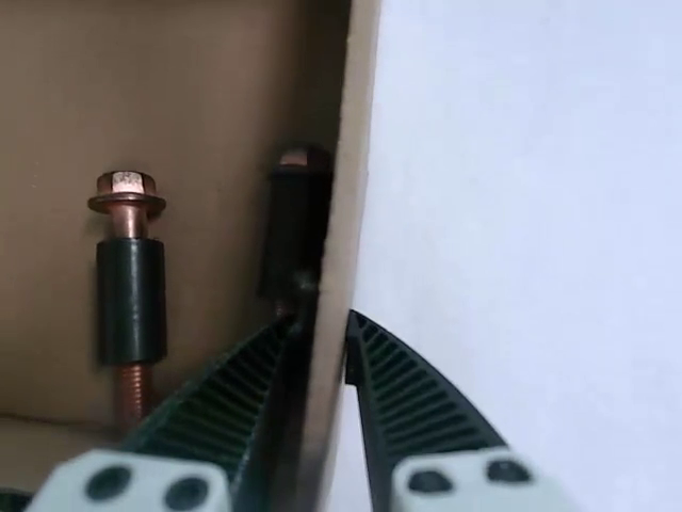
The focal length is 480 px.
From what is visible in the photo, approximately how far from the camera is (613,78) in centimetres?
16.3

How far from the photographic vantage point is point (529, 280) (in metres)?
0.155

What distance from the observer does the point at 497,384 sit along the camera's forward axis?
0.498ft

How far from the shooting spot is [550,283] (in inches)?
6.08

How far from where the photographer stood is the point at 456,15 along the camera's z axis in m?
0.171

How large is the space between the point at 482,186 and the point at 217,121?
9.4 centimetres

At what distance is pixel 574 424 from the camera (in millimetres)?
149

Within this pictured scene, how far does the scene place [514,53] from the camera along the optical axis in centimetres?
16.6

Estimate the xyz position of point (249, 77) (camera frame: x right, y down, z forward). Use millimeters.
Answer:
(-35, -63, 170)

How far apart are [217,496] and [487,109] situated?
143 millimetres

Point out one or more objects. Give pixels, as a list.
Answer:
- wall [346, 197]

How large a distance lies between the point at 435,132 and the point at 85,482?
0.138 meters

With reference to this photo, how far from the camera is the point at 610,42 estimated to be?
0.165 m

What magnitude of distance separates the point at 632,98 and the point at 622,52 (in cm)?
1.7

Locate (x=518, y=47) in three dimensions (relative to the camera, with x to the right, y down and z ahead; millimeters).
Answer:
(58, -72, 167)
